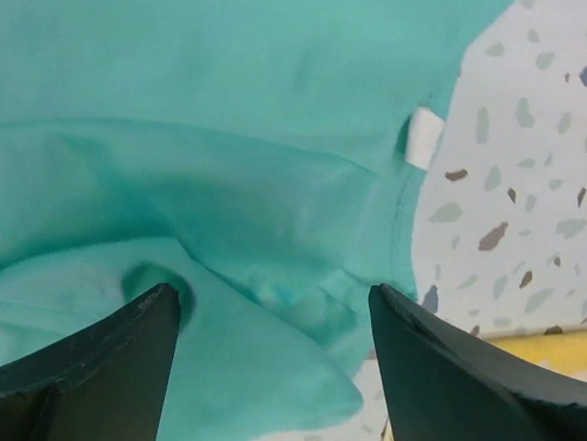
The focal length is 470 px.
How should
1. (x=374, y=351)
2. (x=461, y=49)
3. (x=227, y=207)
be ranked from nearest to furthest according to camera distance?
1. (x=227, y=207)
2. (x=461, y=49)
3. (x=374, y=351)

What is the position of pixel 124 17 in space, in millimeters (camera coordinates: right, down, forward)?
(-62, -74, 171)

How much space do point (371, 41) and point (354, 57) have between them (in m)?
0.01

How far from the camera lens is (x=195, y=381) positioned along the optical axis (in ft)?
0.64

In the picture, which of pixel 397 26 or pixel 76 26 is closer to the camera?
pixel 76 26

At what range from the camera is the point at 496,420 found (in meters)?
0.07

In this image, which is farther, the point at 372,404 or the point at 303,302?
the point at 372,404

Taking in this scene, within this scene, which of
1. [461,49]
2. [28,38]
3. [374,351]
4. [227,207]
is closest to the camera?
[28,38]

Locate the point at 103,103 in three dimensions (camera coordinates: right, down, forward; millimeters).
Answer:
(-73, -45, 178)

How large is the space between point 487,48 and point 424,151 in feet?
0.20

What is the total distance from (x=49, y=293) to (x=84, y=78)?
0.08 meters

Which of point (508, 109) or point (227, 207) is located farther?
point (508, 109)

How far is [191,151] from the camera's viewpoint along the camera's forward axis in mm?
193

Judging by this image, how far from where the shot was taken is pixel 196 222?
19.6 cm

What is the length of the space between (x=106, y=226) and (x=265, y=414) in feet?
0.35

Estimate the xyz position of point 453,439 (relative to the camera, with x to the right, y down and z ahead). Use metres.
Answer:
(0.028, 0.038, 0.080)

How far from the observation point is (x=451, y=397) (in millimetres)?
82

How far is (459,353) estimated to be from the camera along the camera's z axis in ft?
0.29

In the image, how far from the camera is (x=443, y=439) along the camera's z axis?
0.09 m

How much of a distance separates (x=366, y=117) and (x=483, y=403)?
170 mm

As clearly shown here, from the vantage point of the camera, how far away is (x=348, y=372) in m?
0.27

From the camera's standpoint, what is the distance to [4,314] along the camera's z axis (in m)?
0.17

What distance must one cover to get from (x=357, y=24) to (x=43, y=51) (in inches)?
4.94
